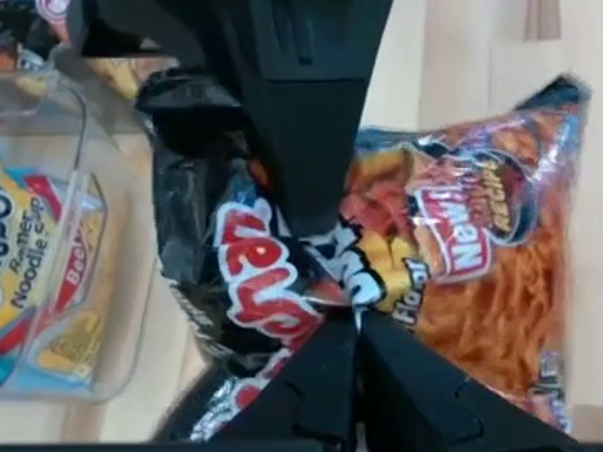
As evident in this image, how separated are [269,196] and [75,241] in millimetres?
229

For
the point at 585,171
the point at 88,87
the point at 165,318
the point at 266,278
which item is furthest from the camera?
the point at 88,87

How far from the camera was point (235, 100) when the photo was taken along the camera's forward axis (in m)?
0.126

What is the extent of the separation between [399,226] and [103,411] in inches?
11.00

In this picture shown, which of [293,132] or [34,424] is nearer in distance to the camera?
[293,132]

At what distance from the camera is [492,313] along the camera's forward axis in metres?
0.121

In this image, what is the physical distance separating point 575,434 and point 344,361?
236mm

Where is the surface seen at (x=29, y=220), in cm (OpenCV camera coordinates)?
(-14.6, -0.3, 28.8)

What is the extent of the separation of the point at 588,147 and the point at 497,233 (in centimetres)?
23.7

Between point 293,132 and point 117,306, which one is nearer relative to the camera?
point 293,132

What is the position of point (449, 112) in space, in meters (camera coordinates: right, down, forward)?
(0.095, -0.073, 0.349)

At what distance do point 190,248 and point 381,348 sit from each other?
51 millimetres

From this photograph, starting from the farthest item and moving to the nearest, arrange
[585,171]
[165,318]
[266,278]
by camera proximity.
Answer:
[165,318] → [585,171] → [266,278]

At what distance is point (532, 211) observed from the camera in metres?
0.125

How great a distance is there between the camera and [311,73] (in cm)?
12.5

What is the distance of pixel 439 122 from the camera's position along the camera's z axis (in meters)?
0.348

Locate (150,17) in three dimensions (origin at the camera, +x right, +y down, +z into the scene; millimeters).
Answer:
(-43, -59, 155)

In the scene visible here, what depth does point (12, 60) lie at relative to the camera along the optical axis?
1.252 feet

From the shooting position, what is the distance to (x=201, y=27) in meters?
0.140

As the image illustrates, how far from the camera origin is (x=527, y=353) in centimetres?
12.7

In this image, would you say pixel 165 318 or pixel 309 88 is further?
pixel 165 318

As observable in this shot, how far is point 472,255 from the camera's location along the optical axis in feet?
0.387
